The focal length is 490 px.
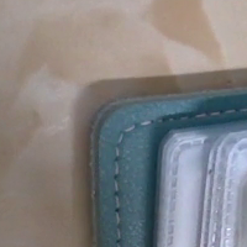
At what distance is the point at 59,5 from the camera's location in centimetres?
7.0

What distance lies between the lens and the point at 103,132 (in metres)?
0.075

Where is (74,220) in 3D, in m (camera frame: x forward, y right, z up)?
(0.080, -0.008, -0.016)

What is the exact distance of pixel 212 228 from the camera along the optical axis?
7.9 centimetres

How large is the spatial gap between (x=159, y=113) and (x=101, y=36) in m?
0.014

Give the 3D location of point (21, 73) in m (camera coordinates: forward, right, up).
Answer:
(0.070, -0.014, 0.007)

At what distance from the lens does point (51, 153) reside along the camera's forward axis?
0.246 feet

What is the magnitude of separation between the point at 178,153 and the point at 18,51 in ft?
0.092

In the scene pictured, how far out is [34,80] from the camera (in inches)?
2.79

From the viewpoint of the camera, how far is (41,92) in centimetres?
7.2

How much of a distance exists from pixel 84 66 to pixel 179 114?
1.7 cm

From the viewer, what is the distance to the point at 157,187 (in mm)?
78

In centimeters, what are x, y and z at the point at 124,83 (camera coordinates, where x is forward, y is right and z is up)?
(7.7, 0.0, 0.6)

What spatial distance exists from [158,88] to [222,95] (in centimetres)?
1.1

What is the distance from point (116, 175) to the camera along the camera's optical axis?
77mm

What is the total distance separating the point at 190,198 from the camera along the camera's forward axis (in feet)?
0.255
